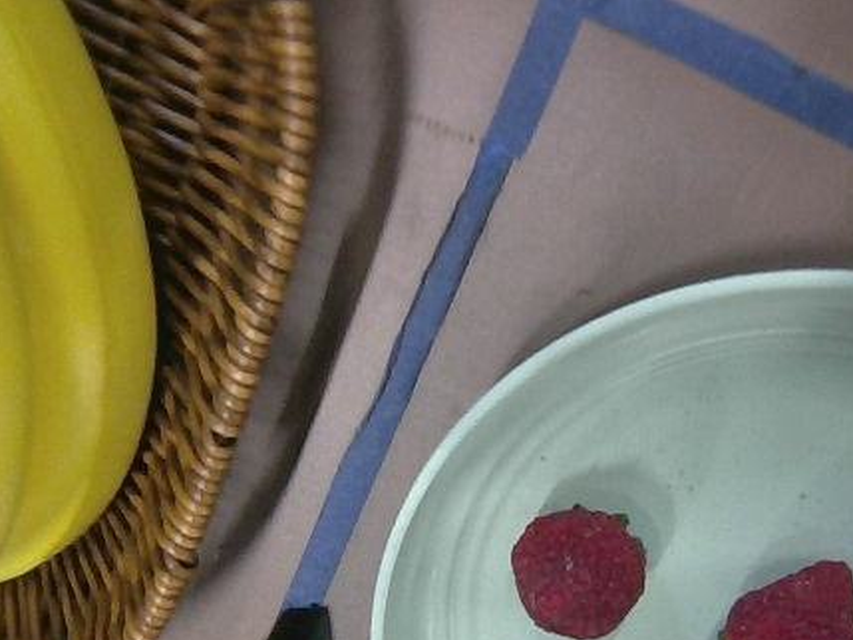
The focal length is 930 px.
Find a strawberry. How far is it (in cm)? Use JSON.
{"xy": [579, 561], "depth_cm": 20.6}
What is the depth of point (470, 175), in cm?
20.9
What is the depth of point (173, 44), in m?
0.198
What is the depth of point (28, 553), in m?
0.212
